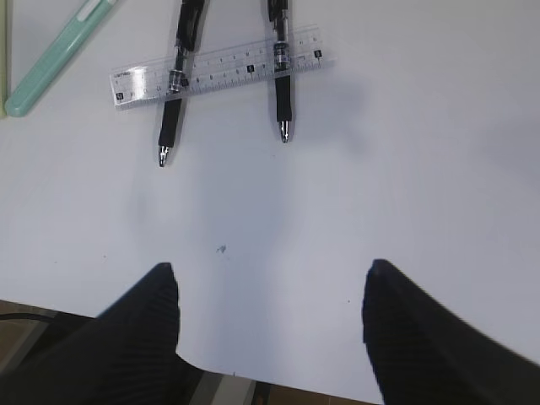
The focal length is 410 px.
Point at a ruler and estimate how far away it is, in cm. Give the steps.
Pixel: (141, 83)
Edge pixels: (112, 91), (322, 46)
Apparent size = sqrt((322 - 112)^2 + (91 - 46)^2) = 215 px
Actual size ≈ 15.9 cm
Distance = focal length * actual size / apparent size = 410 * 15.9 / 215 = 30.3 cm
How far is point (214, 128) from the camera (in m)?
0.318
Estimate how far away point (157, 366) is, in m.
0.100
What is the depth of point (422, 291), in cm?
9.5
